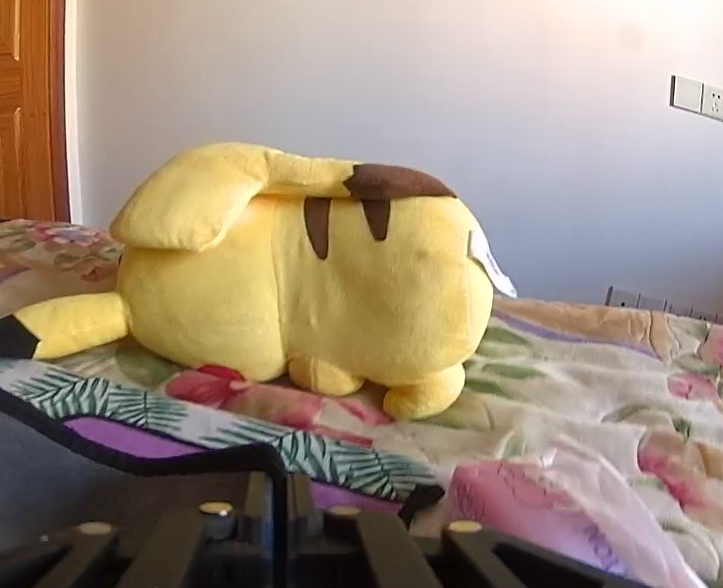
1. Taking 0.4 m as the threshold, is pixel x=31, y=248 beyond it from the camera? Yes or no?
yes
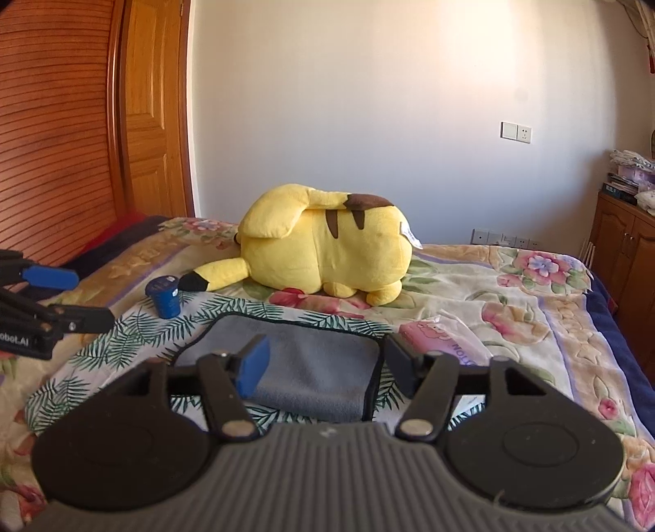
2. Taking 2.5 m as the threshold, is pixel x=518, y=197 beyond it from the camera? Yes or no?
no
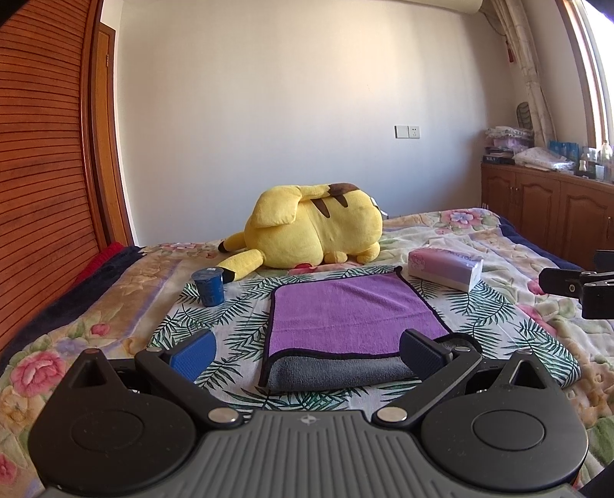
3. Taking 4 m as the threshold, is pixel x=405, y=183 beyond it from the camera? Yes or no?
no
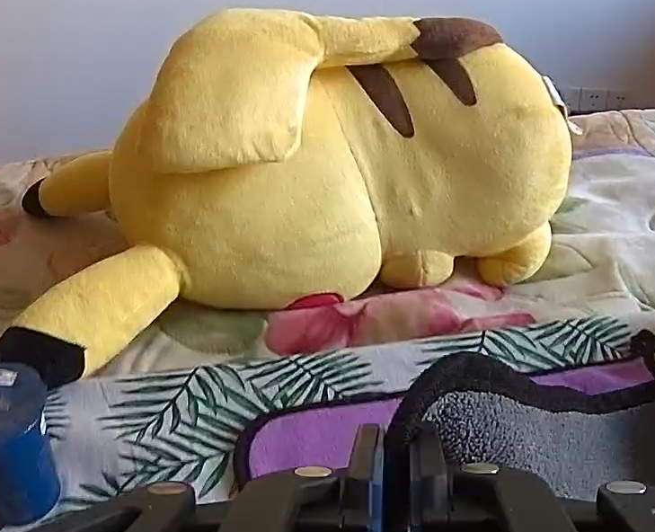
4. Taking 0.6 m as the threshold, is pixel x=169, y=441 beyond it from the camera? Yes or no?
no
